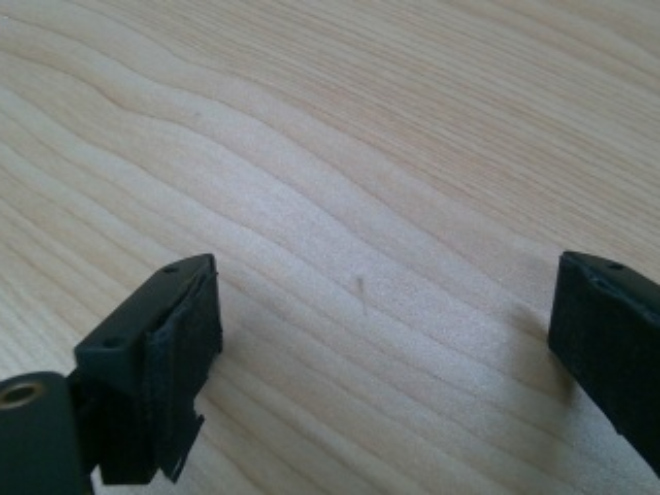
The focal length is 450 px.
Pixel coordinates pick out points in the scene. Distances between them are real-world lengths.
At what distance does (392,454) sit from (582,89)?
0.127 m

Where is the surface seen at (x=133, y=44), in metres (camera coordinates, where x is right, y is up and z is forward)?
(-0.068, 0.071, 0.157)

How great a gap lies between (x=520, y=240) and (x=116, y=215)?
10.8 cm

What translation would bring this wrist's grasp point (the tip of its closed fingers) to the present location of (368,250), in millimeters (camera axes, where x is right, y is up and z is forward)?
(-3, 6, 3)

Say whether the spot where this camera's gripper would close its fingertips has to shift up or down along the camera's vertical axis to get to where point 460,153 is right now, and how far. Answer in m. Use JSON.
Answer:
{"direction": "up", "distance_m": 0.034}

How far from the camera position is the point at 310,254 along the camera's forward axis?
115mm

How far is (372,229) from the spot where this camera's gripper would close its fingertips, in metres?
0.013

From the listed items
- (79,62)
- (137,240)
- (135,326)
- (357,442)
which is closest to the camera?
(135,326)

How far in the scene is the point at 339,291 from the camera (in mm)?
110

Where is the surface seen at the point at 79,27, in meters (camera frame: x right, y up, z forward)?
(-0.089, 0.079, 0.162)

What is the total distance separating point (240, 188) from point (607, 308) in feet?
0.304

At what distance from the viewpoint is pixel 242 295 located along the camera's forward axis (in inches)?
4.33

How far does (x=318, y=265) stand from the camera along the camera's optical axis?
0.372ft

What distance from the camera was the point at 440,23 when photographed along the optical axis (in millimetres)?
161

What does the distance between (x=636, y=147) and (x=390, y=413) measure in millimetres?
108

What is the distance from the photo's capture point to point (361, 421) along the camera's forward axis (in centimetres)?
9.5

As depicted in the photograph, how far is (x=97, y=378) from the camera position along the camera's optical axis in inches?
2.32

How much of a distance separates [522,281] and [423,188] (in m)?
0.036

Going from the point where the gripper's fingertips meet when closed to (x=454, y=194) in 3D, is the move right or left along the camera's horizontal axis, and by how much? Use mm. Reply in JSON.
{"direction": "right", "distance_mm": 22}

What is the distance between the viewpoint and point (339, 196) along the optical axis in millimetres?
124

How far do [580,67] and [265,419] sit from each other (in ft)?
0.486

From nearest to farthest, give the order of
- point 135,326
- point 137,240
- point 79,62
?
point 135,326
point 137,240
point 79,62

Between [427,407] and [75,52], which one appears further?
[75,52]

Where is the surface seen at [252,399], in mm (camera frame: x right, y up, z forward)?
(-17, -33, 98)

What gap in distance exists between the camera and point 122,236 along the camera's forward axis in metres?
0.119

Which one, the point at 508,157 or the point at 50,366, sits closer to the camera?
the point at 50,366
